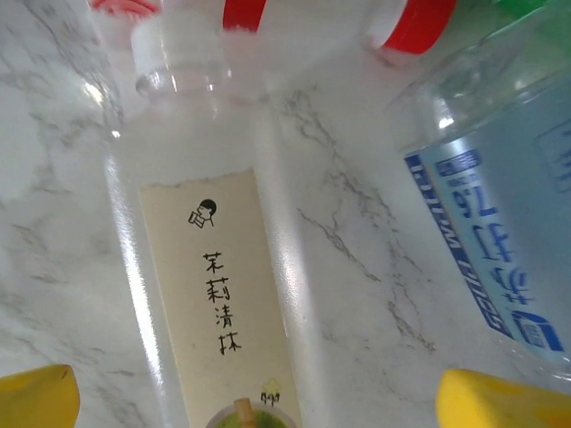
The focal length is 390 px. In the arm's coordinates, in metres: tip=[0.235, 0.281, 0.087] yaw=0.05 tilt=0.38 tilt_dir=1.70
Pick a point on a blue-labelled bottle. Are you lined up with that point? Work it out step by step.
Blue-labelled bottle: pixel (492, 225)
Going straight down, the gripper lands at: (262, 333)
Gap right in the image ≈ 0.068 m
Gap up in the image ≈ 0.039 m
Image right, in the arm's axes = (cos(yaw), sin(yaw)) = (cos(0.05), sin(0.05)) = (0.999, 0.050)
Image up, in the arm's axes = (-sin(yaw), cos(yaw)) = (-0.050, 0.999)
Move = gap right * image right + gap up * image up = 0.068 * (0.999, 0.050) + 0.039 * (-0.050, 0.999) = (0.066, 0.042) m
Goal = tip + move = (0.235, 0.281) + (0.066, 0.042) = (0.301, 0.323) m
Length of the move = sqrt(0.066^2 + 0.042^2) = 0.078 m
Lined up (within 0.02 m)? 0.078 >= 0.02, so no
